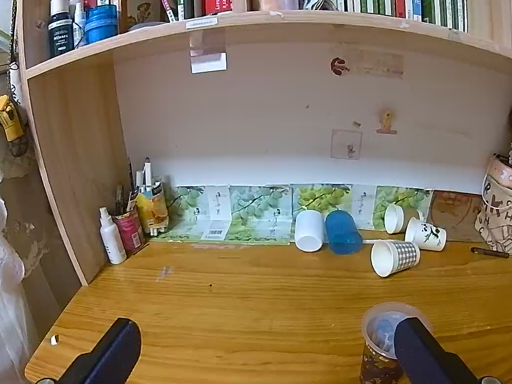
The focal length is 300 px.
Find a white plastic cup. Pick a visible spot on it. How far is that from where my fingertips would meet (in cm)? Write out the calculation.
Where the fingertips would meet: at (264, 312), depth ≈ 13.1 cm
White plastic cup: at (308, 234), depth ≈ 63.1 cm
Forward = object depth − fingertip depth = 63.1 − 13.1 = 50.0 cm
Right of the fingertips ≈ 9.2 cm
Down from the fingertips ≈ -3.3 cm
Distance = √(forward² + right² + down²) = √(50.0² + 9.2² + (-3.3)²) = 50.9 cm
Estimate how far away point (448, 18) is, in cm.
35.6
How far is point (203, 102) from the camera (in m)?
0.641
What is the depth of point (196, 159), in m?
0.716
